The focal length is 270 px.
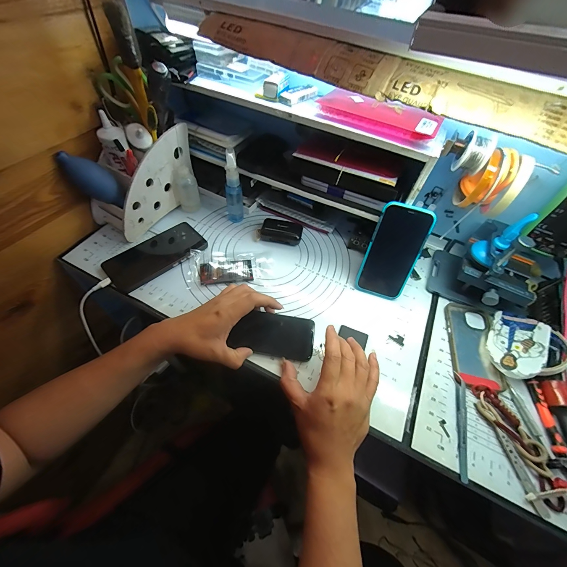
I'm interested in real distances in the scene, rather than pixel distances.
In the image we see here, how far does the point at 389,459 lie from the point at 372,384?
55.0 cm

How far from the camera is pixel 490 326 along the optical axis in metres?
0.429

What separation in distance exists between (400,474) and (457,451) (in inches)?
18.94

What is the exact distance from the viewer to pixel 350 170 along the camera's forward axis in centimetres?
41.6

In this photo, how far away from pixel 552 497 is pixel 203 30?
68.0 cm

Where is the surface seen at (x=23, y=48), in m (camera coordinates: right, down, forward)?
(-0.296, -0.266, 0.307)

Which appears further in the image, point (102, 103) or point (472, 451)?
point (102, 103)

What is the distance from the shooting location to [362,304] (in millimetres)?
449

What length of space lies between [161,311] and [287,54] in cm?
37.2

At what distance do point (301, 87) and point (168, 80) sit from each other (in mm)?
189

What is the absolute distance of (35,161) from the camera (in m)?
0.368

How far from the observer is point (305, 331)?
40.6 cm

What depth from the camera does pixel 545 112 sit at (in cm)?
25.3

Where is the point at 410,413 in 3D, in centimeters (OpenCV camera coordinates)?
(16.8, 17.1, 35.8)

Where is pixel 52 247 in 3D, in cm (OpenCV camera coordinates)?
(-37.5, -5.9, 43.9)

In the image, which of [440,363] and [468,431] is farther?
[440,363]

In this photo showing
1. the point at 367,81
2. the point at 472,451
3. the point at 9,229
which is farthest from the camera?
the point at 9,229

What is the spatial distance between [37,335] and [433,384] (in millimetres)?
654

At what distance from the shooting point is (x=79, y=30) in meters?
0.352

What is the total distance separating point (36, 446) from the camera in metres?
0.310

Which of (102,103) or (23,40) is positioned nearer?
(23,40)

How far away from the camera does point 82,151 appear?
1.354 feet

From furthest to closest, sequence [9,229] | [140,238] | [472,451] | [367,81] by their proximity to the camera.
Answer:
[140,238] → [9,229] → [472,451] → [367,81]
